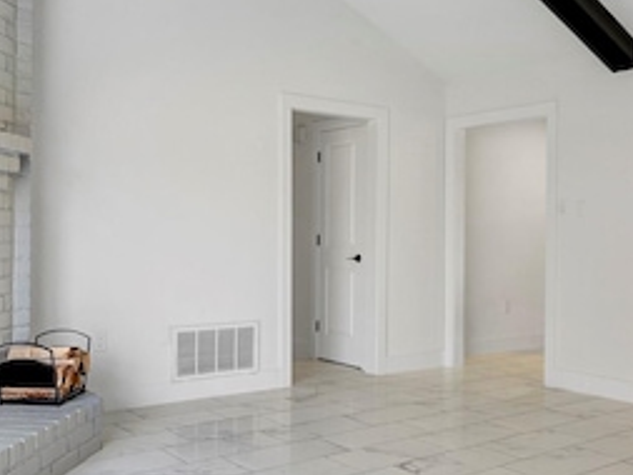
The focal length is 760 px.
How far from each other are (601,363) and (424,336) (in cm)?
147

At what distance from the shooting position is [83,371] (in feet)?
13.3

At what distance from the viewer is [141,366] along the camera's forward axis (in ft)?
16.0

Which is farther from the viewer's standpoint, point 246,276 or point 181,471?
point 246,276

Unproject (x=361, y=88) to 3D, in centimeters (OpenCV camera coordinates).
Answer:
(35, -117, 598)

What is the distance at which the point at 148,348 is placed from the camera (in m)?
4.92

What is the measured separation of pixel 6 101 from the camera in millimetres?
4082

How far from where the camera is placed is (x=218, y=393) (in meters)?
5.25

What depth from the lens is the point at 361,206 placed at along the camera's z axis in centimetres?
627

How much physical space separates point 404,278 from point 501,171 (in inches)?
75.2

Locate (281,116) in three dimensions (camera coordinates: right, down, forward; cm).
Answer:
(-26, -88, 552)

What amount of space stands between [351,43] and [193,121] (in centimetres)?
155

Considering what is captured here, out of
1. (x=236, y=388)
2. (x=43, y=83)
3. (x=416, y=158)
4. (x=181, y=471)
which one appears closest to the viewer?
(x=181, y=471)

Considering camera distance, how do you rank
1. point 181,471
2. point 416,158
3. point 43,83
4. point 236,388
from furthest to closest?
point 416,158 > point 236,388 > point 43,83 > point 181,471

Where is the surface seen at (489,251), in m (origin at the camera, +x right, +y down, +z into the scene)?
(1.66, 0.13, 7.40)

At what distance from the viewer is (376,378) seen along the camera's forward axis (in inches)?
235

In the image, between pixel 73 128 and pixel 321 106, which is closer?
pixel 73 128

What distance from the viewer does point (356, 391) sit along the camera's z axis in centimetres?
550

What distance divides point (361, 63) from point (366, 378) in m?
2.46

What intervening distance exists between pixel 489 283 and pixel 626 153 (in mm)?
2366

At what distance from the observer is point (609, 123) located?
17.8 feet

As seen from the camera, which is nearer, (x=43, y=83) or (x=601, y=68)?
(x=43, y=83)

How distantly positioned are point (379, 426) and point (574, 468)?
3.85ft
